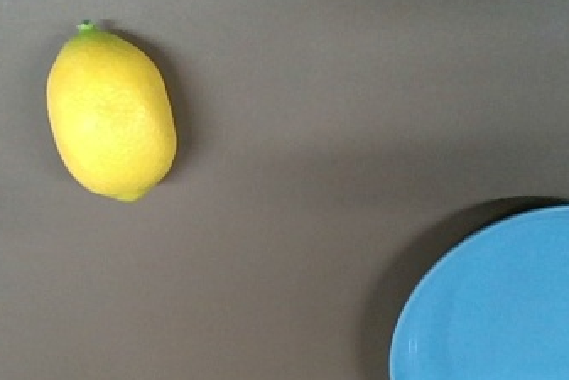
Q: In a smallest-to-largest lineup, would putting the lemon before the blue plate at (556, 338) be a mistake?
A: No.
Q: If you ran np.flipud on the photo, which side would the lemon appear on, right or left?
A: Left.
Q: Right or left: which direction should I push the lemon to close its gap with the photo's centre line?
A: Right.
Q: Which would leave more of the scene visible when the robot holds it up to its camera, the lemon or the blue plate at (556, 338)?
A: The lemon.
